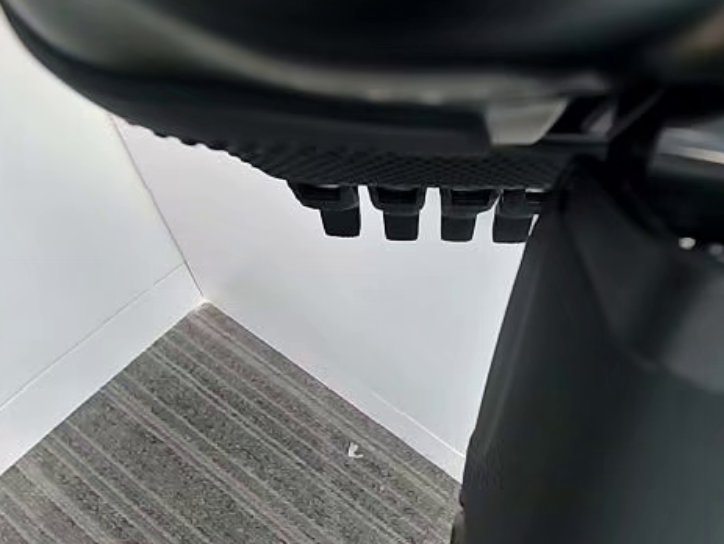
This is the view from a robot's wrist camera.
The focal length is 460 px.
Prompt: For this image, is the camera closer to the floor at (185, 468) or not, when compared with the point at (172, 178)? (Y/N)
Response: N

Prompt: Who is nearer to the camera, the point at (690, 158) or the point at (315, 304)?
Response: The point at (690, 158)

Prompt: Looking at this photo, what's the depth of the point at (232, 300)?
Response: ~639 mm

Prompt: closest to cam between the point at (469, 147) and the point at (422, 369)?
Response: The point at (469, 147)

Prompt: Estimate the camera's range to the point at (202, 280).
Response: ~657 mm

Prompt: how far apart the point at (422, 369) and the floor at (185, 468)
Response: ~360 mm

